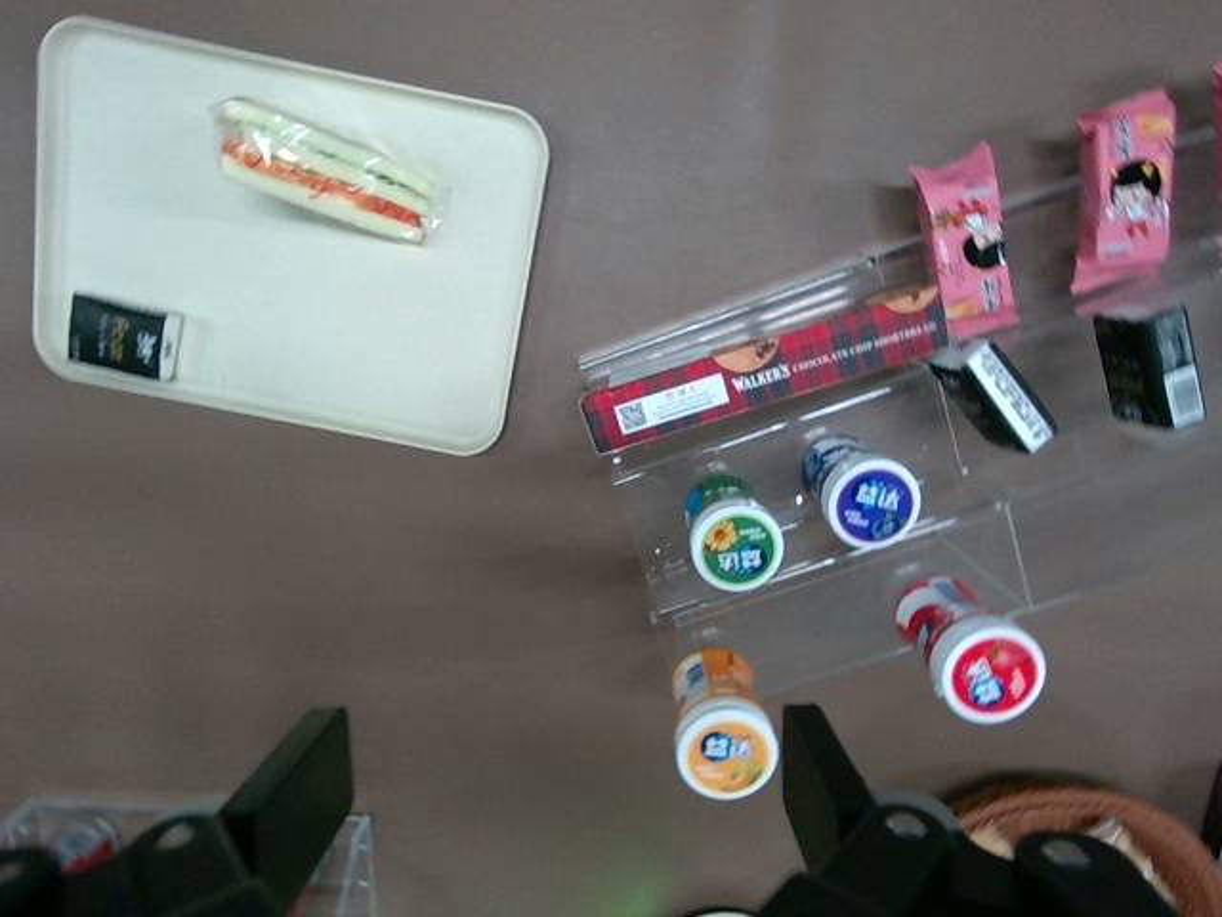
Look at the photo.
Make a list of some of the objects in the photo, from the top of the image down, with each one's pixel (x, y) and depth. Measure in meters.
1. pink snack packet: [1127, 148]; 0.480 m
2. wrapped sandwich: [277, 153]; 0.532 m
3. pink snack packet: [959, 211]; 0.491 m
4. white tray: [293, 316]; 0.579 m
5. red plaid cookie box: [890, 331]; 0.464 m
6. small black box: [142, 342]; 0.565 m
7. small black box: [1148, 360]; 0.438 m
8. small black box: [976, 375]; 0.438 m
9. small bottle: [869, 499]; 0.426 m
10. clear plastic display rack: [1106, 501]; 0.593 m
11. small bottle: [737, 545]; 0.433 m
12. small bottle: [986, 667]; 0.381 m
13. small bottle: [726, 746]; 0.391 m
14. brown wicker basket: [1180, 858]; 0.623 m
15. clear plastic display rack: [344, 881]; 0.680 m

